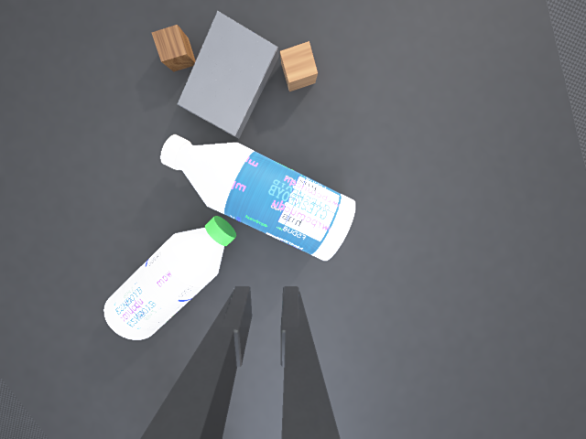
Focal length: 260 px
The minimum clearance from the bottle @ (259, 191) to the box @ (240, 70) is 0.3 inches.
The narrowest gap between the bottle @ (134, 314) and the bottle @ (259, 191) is 0.3 inches.
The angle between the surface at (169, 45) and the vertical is 90 degrees.
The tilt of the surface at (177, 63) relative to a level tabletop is 90 degrees.
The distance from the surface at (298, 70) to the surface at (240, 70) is 2.2 inches.
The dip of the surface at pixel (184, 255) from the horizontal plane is 34 degrees.
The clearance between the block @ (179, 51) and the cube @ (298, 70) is 3.4 inches.
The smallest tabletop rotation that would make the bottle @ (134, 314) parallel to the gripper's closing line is 43 degrees.
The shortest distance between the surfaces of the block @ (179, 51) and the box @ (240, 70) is 0.3 inches.
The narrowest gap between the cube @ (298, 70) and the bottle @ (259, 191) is 2.8 inches.
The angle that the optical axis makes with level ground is 79 degrees.
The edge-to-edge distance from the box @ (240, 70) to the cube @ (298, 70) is 0.2 inches.
